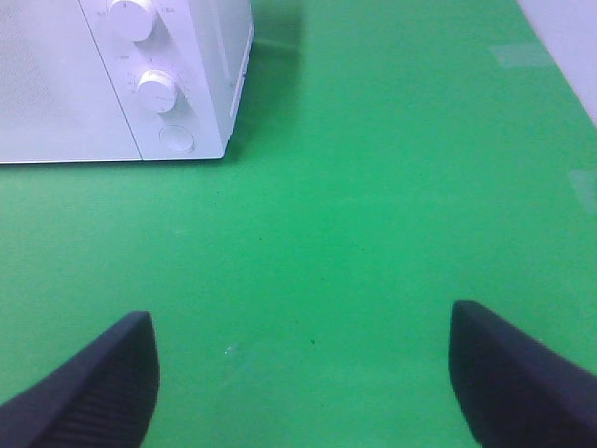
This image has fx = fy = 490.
The image puts the spot at column 488, row 391 at a depth of four inches.
From the viewpoint of this photo, the spot at column 541, row 253 is eighteen inches away.
Of the spot at column 180, row 253 and the spot at column 584, row 407, the camera is closer to the spot at column 584, row 407.
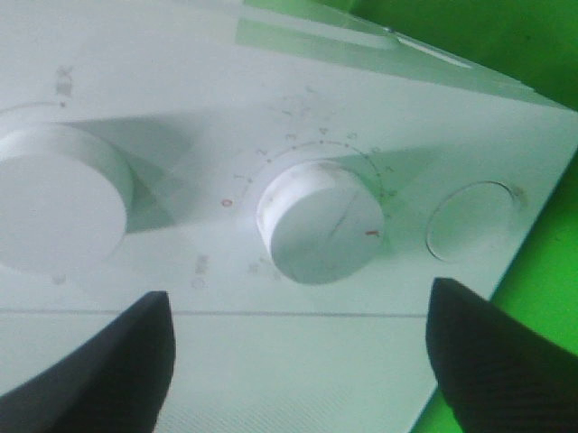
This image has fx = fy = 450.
The image puts the spot at column 115, row 101 at a depth of five inches.
From the viewpoint of this photo, the spot at column 5, row 181 is four inches away.
